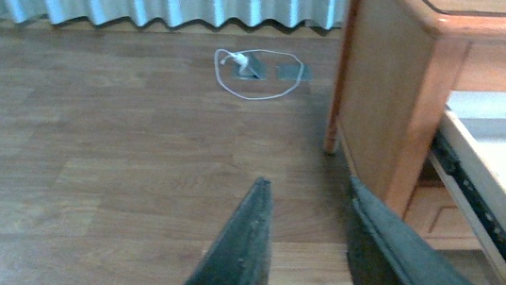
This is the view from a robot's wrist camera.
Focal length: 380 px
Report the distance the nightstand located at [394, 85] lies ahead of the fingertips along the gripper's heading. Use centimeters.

37.7

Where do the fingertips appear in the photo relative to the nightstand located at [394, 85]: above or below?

Below.

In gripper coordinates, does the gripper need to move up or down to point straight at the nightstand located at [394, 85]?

down

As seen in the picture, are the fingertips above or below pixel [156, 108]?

Below.

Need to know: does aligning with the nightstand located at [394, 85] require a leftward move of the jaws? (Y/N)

N.

